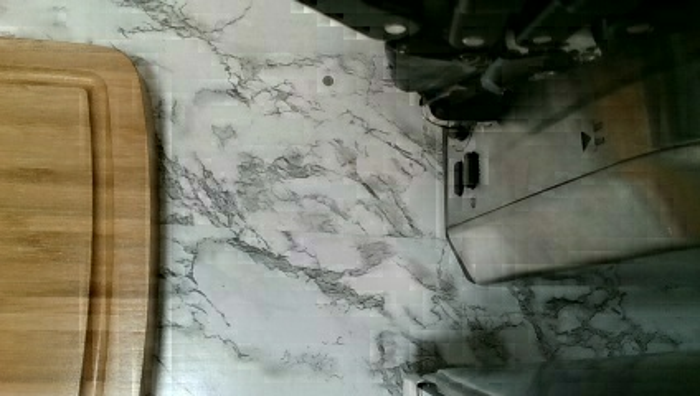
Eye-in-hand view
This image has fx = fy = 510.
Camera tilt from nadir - 13 degrees
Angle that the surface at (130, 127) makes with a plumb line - 88 degrees
